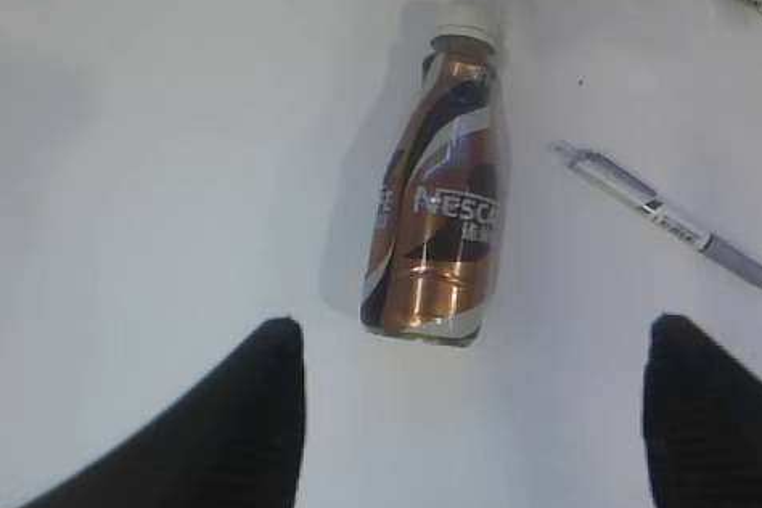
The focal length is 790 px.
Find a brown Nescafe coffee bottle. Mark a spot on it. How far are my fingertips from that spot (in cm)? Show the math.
Where the fingertips would meet: pixel (478, 372), depth ≈ 12.0 cm
Brown Nescafe coffee bottle: pixel (434, 240), depth ≈ 35.4 cm
Ahead = object depth − fingertip depth = 35.4 − 12.0 = 23.4 cm
Right of the fingertips ≈ -1.5 cm
Down from the fingertips ≈ 0.2 cm
Distance = √(ahead² + right² + down²) = √(23.4² + (-1.5)² + 0.2²) = 23.4 cm
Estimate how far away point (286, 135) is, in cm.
40.7
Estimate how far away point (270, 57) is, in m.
0.410
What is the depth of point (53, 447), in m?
0.376
